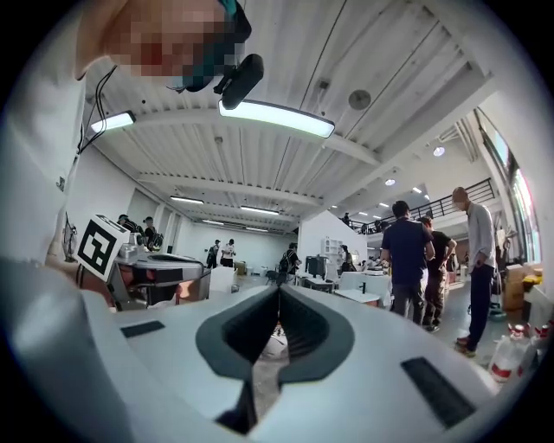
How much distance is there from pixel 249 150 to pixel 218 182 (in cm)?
152.1

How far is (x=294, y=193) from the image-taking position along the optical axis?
11.407 feet

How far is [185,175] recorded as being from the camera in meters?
2.966

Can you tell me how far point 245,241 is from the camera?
5437mm

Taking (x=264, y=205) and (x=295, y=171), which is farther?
(x=264, y=205)

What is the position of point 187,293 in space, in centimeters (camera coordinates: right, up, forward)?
(-179.9, -140.2, 208.0)

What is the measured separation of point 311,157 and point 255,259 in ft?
14.763

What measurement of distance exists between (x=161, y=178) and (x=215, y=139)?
258.3cm

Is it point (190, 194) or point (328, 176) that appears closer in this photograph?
point (328, 176)

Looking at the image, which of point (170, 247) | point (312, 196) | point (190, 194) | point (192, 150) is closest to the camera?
point (192, 150)

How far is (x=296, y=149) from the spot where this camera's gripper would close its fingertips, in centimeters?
226.5

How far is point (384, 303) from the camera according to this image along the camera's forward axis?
137.3 centimetres

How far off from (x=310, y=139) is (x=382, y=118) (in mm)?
1006

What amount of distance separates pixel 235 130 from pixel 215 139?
39.8cm

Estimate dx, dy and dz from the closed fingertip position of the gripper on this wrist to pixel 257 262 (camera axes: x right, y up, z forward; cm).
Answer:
(-89.4, -163.2, 521.0)

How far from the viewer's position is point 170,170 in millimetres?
2764

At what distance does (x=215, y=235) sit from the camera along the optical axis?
17.274 feet

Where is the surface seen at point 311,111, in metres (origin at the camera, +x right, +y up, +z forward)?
(0.393, 1.362, 1.295)

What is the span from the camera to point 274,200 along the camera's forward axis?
4.017 metres

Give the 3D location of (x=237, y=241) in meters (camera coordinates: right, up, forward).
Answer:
(-1.753, -0.823, 5.372)

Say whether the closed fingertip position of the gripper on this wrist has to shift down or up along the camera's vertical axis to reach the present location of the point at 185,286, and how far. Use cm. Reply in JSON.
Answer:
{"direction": "down", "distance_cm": 121.1}

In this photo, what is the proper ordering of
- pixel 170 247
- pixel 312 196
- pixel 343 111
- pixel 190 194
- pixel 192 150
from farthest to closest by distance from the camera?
pixel 170 247
pixel 190 194
pixel 312 196
pixel 192 150
pixel 343 111

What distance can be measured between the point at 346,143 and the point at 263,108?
121.2cm

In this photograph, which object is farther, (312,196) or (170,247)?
(170,247)

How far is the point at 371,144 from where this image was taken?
1579mm

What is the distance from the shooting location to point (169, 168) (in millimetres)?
2654

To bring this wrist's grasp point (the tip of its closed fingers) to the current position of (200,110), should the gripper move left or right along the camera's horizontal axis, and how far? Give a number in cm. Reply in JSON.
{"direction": "left", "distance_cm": 102.5}
